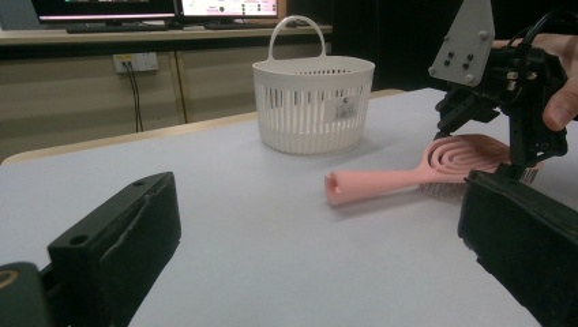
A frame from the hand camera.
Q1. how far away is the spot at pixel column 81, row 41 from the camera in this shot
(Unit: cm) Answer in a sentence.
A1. Looking through the camera, the spot at pixel column 81, row 41 is about 113.5 centimeters away.

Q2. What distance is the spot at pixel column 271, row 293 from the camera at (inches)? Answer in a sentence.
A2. The spot at pixel column 271, row 293 is at a depth of 7.6 inches.

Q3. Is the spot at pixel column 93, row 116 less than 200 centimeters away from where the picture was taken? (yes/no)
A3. yes

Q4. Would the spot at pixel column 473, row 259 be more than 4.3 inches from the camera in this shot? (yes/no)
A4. yes

